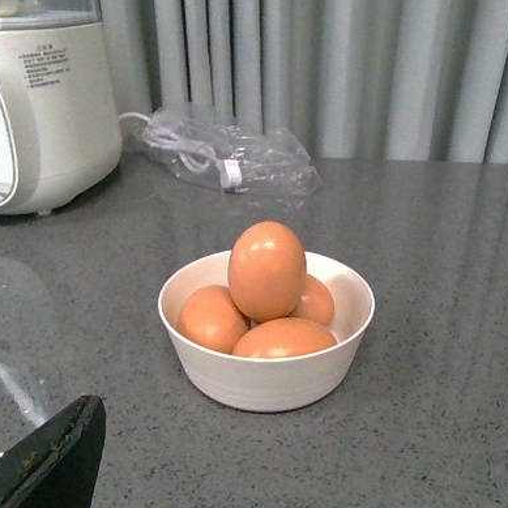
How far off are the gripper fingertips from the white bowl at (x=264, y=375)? 0.147 meters.
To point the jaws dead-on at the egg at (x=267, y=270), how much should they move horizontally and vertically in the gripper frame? Left: 0.007 meters, down: 0.052 meters.
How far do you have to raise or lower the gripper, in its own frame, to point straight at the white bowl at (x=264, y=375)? Down: 0.086 meters.
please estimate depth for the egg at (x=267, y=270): 0.266 meters.
